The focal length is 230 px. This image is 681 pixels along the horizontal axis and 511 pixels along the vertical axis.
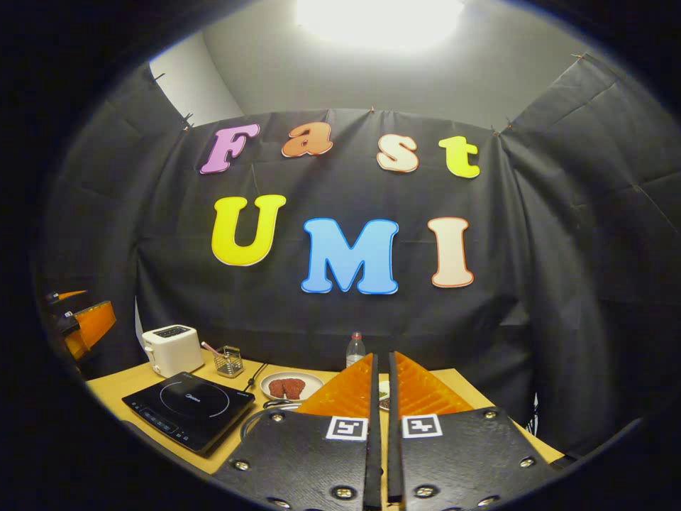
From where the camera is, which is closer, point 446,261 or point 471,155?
point 446,261

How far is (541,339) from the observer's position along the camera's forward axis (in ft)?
1.626

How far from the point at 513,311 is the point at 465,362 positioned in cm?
29.1

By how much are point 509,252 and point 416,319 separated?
486 mm

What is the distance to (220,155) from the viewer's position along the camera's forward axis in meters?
0.948

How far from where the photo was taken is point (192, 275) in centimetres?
84.7

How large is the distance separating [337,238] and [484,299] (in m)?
0.620

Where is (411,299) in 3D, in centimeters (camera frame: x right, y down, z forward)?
(24.9, 17.8, 77.5)

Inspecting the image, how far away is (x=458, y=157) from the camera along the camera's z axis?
34.26 inches

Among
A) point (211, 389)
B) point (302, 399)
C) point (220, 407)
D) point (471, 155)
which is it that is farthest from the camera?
point (471, 155)

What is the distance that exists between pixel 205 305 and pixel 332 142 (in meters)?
0.975

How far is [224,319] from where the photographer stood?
32.27 inches

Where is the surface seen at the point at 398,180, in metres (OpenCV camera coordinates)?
(0.225, -0.347, 0.862)

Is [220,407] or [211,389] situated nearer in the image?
[220,407]

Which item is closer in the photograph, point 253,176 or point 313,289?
point 313,289

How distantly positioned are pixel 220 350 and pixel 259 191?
29.69 inches

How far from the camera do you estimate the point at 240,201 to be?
885mm

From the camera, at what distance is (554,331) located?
0.448 meters

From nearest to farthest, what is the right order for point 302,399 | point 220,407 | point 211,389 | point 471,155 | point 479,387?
point 220,407 → point 211,389 → point 302,399 → point 479,387 → point 471,155

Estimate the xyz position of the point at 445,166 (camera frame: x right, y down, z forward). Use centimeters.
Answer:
(44.9, -45.6, 86.4)

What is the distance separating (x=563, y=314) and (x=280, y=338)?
100.0 cm

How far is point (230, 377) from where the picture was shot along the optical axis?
608 mm

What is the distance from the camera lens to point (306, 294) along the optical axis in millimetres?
816
